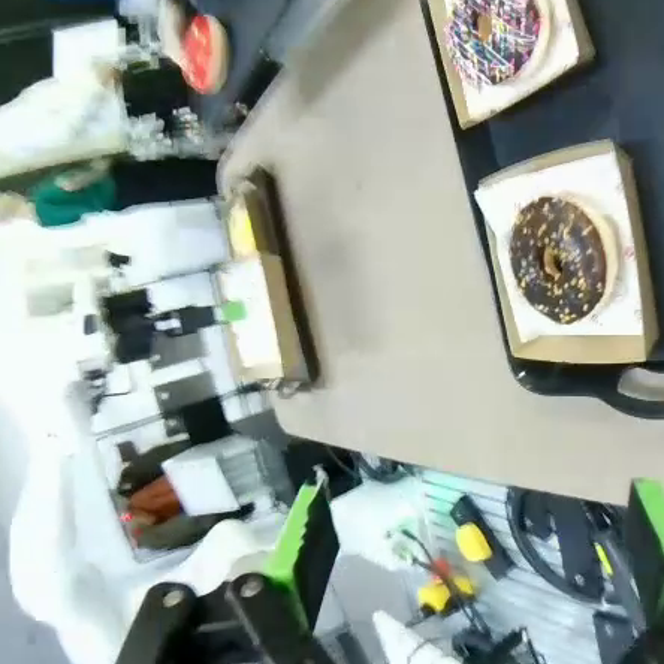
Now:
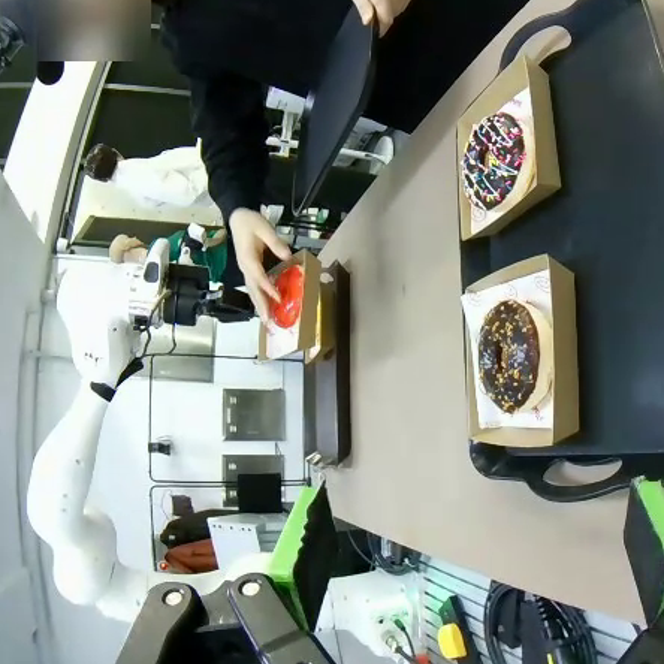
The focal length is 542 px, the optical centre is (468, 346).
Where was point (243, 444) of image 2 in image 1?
[170, 370]
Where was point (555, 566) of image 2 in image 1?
[636, 476]
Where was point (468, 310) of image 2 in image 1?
[489, 209]
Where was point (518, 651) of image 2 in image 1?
[553, 542]
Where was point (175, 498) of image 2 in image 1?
[120, 446]
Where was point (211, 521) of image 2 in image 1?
[167, 465]
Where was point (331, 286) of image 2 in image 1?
[255, 195]
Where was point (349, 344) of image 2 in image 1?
[291, 255]
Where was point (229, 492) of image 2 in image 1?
[169, 422]
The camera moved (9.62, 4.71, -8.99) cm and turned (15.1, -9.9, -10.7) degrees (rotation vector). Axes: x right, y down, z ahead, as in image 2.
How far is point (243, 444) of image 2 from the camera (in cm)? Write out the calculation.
Match in image 1: (170, 370)
Lens distortion: too large to triangulate
Depth by eye ≈ 442.5 cm
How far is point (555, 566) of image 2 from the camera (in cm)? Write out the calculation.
Match in image 1: (636, 476)
Lens distortion: too large to triangulate
Depth by eye ≈ 43.3 cm
